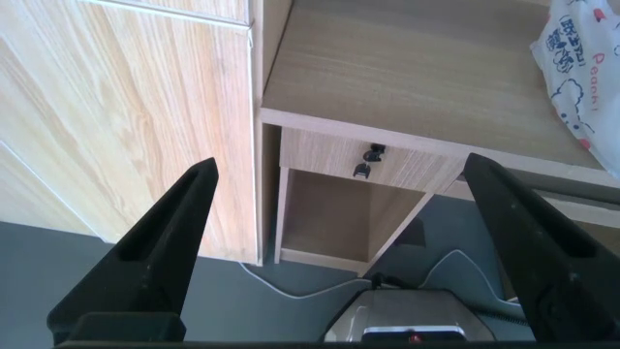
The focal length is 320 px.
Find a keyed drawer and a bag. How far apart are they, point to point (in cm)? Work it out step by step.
Keyed drawer: pixel (317, 153), depth ~ 50.5 cm
Bag: pixel (575, 49), depth ~ 46.0 cm
Gap in the image plane ~ 40.6 cm
Depth gap = 50.5 - 46.0 = 4.5 cm
Straight-line distance = sqrt(gap in the image plane**2 + depth gap**2) = sqrt(40.6**2 + 4.5**2) = 40.8 cm
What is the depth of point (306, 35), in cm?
52.2
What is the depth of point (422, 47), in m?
0.545
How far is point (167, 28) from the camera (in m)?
0.352
